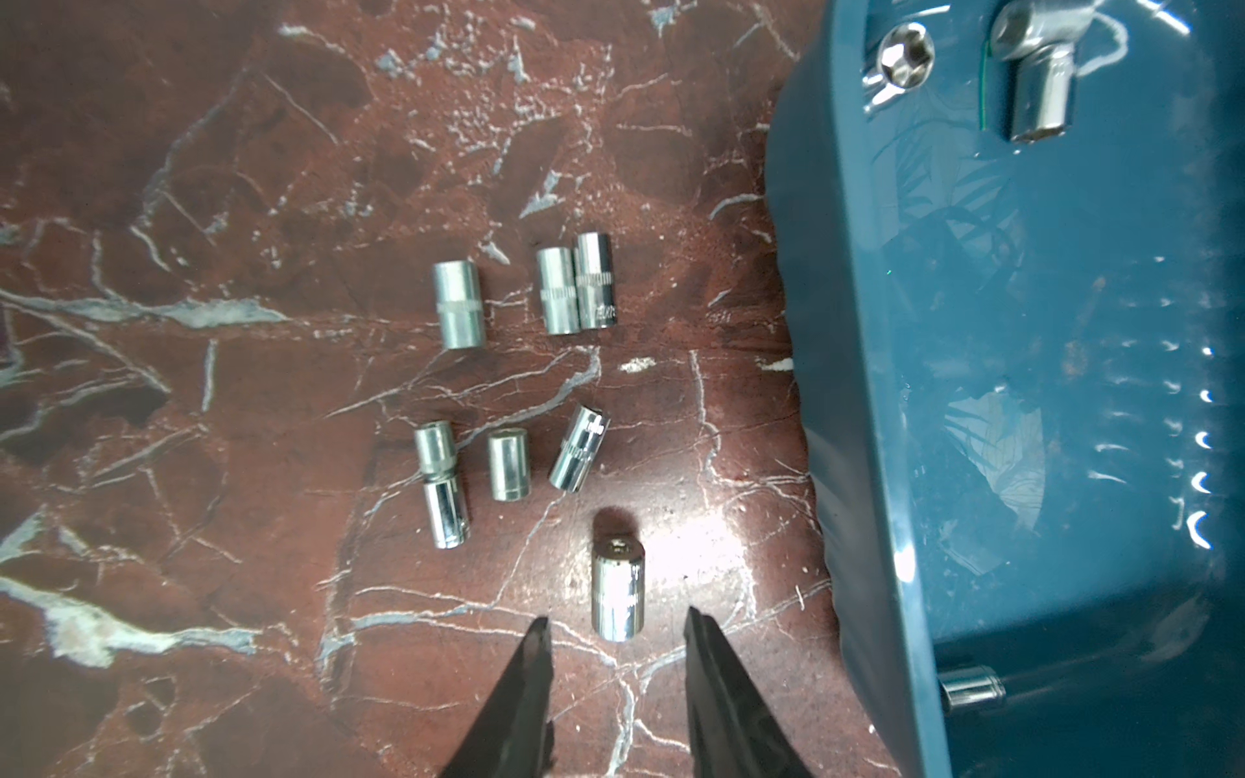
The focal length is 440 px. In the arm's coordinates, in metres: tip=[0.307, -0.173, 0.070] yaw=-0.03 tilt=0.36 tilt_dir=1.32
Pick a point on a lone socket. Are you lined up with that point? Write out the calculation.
Lone socket: pixel (616, 580)
Where the gripper would land: (609, 530)
Error right in the image ~ 0.001 m
Error up in the image ~ -0.010 m
Image right, in the arm's axes = (cos(yaw), sin(yaw)) = (cos(-0.03), sin(-0.03)) = (1.000, -0.030)
Image up, in the arm's axes = (-sin(yaw), cos(yaw)) = (0.030, 1.000)
Move = error right * image right + error up * image up = 0.001 * (1.000, -0.030) + (-0.010) * (0.030, 1.000) = (0.001, -0.010) m
Target = tip + move = (0.307, -0.173) + (0.001, -0.010) = (0.308, -0.183) m
Length of the move = sqrt(0.001**2 + (-0.010)**2) = 0.010 m
Lined up (within 0.02 m)? 0.010 < 0.02, so yes
